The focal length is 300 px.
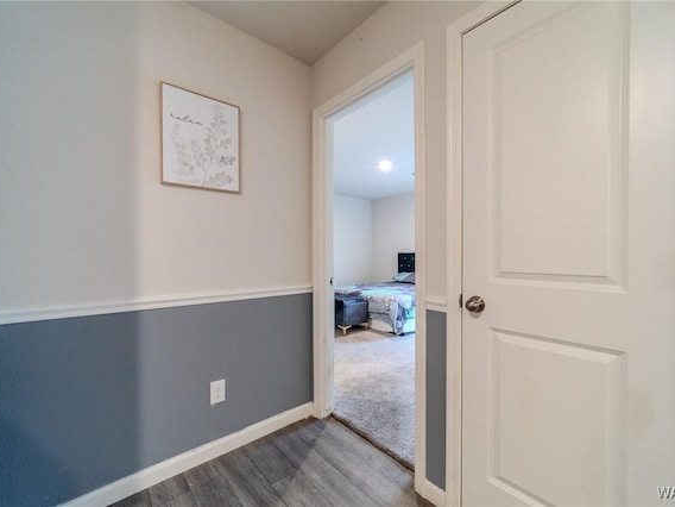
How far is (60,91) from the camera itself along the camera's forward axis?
50.1 inches

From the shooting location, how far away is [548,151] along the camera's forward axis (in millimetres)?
1006

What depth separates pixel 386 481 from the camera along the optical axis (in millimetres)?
1464

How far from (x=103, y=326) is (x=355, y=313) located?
3.26m

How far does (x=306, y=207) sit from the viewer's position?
207 cm

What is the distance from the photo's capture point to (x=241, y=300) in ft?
5.79

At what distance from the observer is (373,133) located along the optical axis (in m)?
3.32

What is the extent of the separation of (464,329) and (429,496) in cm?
80

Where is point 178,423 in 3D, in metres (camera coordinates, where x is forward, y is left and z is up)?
(1.56, 0.81, -0.87)

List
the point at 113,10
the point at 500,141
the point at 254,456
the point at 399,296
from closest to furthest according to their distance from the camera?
the point at 500,141
the point at 113,10
the point at 254,456
the point at 399,296

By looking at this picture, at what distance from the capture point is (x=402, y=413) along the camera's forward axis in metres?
2.07

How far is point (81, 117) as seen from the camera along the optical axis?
4.31ft

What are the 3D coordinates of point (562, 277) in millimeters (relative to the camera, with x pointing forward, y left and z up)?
(988, -753, -82)

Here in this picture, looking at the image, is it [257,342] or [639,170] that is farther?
[257,342]

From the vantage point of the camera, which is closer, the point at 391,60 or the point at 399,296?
the point at 391,60

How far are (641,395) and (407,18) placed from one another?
1.74m

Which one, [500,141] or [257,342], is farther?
[257,342]

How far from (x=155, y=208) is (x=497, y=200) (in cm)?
154

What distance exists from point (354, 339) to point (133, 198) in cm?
313

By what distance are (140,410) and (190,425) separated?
0.89 ft

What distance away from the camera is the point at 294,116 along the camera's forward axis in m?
2.02

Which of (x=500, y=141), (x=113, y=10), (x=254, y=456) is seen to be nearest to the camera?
(x=500, y=141)

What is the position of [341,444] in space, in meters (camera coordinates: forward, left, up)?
(1.75, -0.02, -1.11)
